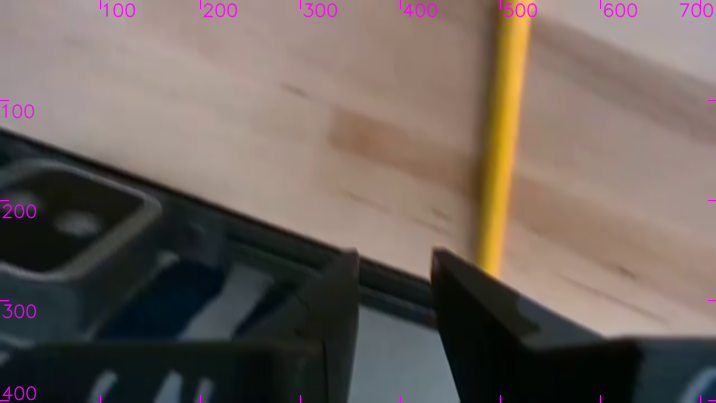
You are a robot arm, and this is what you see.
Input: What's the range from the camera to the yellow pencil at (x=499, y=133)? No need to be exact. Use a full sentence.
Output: The yellow pencil at (x=499, y=133) sits 0.11 m from the camera.
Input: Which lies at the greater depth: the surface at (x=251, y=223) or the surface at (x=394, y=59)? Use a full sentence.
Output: Of the surface at (x=251, y=223) and the surface at (x=394, y=59), the one sitting further away is the surface at (x=251, y=223).
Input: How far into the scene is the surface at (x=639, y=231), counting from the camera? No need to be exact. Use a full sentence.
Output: The camera is separated from the surface at (x=639, y=231) by 0.12 m.
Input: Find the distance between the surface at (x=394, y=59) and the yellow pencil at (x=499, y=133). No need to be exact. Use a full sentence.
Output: Taking depth into account, the surface at (x=394, y=59) and the yellow pencil at (x=499, y=133) are 0.04 m apart.
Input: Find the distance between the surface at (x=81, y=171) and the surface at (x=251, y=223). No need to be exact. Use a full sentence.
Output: A straight line from the surface at (x=81, y=171) to the surface at (x=251, y=223) would be 0.06 m long.
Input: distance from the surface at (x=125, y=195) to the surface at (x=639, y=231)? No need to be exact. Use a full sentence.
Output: The segment joining the surface at (x=125, y=195) and the surface at (x=639, y=231) has a length of 0.17 m.
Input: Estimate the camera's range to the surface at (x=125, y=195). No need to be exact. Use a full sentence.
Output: The camera sees the surface at (x=125, y=195) at a depth of 0.12 m.
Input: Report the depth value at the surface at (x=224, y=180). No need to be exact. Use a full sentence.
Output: The camera's distance to the surface at (x=224, y=180) comes out to 0.13 m.
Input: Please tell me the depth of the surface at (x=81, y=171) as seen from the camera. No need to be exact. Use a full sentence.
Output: The surface at (x=81, y=171) appears at a camera distance of 0.12 m.
